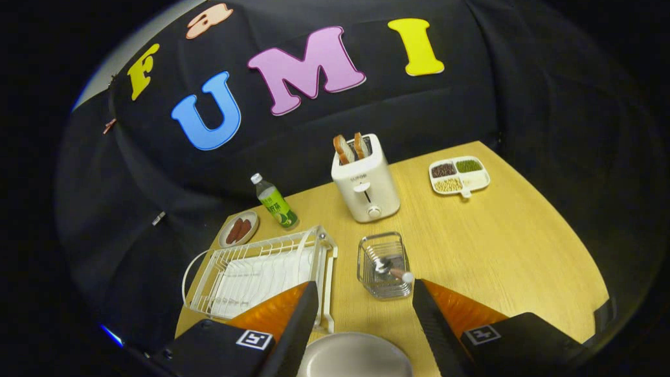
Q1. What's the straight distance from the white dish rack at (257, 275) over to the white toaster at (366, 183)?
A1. approximately 14.4in

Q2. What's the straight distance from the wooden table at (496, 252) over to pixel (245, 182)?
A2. approximately 33.8in

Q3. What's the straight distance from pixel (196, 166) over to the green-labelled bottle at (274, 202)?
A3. approximately 20.8in

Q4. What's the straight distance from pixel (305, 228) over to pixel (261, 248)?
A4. approximately 5.7in

